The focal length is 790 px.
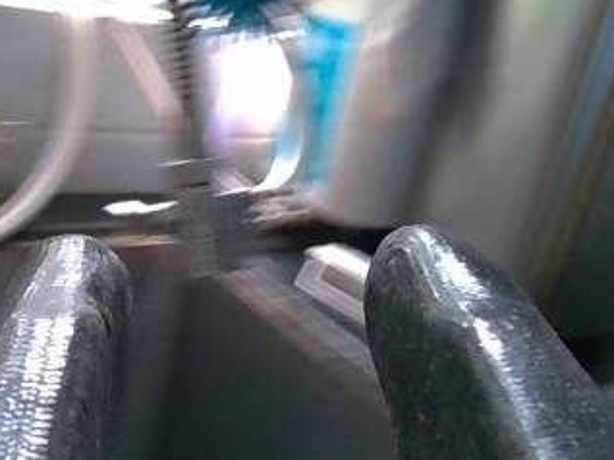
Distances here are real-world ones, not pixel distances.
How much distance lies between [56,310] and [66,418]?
1.6 centimetres

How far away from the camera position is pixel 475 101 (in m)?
0.435

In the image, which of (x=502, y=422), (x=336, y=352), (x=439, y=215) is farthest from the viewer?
(x=439, y=215)

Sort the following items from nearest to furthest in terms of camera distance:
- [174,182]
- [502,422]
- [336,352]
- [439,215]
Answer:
1. [502,422]
2. [174,182]
3. [336,352]
4. [439,215]

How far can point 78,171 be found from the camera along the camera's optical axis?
496 mm

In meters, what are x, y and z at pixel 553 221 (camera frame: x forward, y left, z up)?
(0.421, -0.126, 0.005)

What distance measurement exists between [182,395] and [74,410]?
0.446 metres

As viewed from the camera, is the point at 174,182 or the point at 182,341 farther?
the point at 182,341

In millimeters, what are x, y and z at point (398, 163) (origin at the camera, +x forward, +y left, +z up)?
(467, -52, 39)

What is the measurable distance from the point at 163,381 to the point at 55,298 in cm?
44.9

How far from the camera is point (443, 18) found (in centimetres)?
44.2

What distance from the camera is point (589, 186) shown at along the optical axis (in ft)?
1.380

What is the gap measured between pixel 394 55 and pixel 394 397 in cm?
36.6

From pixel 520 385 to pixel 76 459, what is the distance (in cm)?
3.8

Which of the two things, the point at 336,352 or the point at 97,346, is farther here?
the point at 336,352

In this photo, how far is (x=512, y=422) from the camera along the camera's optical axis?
0.216 ft

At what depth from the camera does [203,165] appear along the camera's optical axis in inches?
12.70

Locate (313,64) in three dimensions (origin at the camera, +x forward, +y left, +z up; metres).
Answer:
(0.488, -0.003, 0.103)

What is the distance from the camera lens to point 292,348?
41.3cm

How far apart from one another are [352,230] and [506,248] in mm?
101

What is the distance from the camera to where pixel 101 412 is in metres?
0.069

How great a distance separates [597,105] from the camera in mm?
407

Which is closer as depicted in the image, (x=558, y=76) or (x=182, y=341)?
(x=558, y=76)
